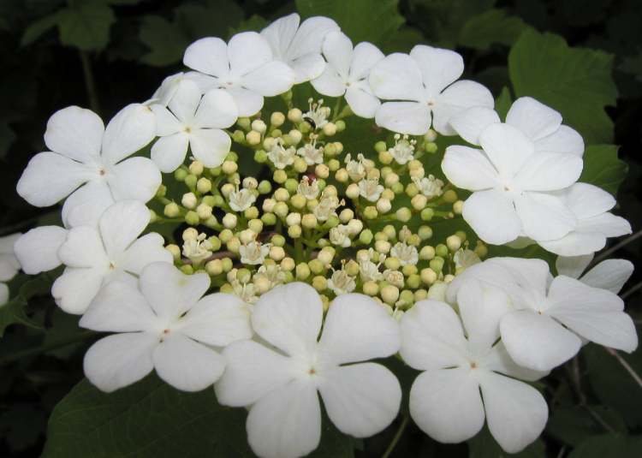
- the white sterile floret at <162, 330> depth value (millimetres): 120
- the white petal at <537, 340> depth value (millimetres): 116
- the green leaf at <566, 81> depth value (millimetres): 168
